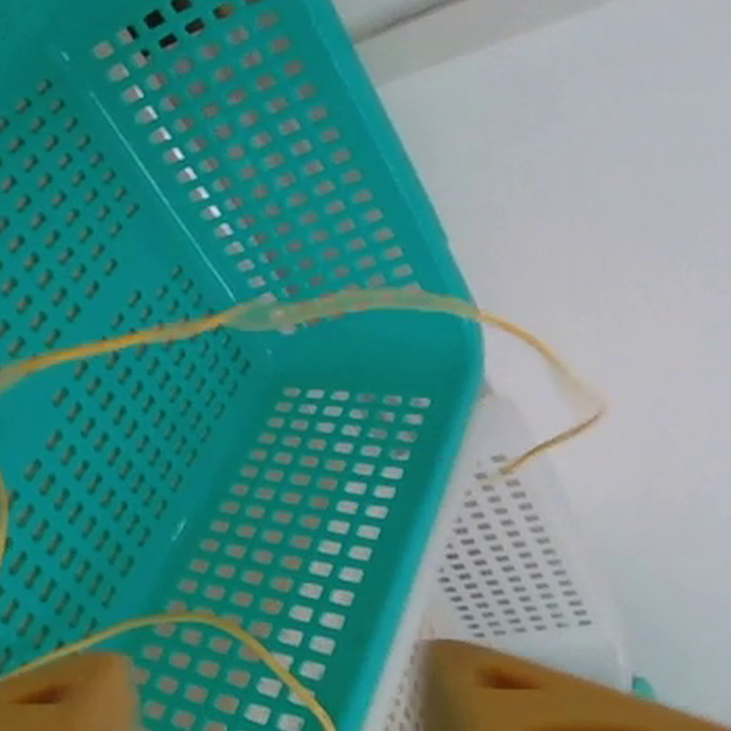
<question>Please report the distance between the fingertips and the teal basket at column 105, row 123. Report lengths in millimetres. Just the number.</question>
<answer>304</answer>
